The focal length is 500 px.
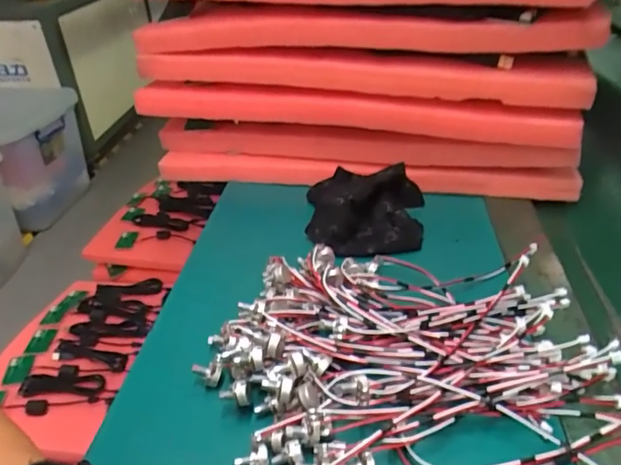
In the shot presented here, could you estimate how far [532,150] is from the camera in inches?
20.26

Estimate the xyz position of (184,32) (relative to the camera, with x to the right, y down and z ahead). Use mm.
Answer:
(-147, -233, 579)

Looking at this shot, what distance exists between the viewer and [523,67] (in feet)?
1.589

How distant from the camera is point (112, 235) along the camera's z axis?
4.154 ft

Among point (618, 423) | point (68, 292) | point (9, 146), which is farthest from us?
point (9, 146)

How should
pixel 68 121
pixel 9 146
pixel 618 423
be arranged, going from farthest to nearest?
pixel 68 121 → pixel 9 146 → pixel 618 423

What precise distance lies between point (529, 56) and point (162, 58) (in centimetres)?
40.3

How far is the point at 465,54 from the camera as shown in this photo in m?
0.479

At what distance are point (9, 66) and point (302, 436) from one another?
2.109 meters

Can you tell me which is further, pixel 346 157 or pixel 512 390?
pixel 346 157

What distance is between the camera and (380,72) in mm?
513

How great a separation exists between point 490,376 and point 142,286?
913 mm

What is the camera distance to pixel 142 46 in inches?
23.60

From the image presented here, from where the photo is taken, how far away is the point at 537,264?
449mm

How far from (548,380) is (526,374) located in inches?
0.53

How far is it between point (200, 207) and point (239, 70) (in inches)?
30.20

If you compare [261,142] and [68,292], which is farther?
[68,292]

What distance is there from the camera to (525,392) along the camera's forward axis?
326 millimetres

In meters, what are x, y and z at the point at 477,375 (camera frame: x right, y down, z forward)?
(0.112, 0.096, 0.334)

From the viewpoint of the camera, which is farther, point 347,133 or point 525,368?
point 347,133

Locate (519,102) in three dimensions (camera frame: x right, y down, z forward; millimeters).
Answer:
(201, -125, 478)

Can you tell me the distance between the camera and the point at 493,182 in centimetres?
54.7

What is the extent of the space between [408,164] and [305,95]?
0.138 meters
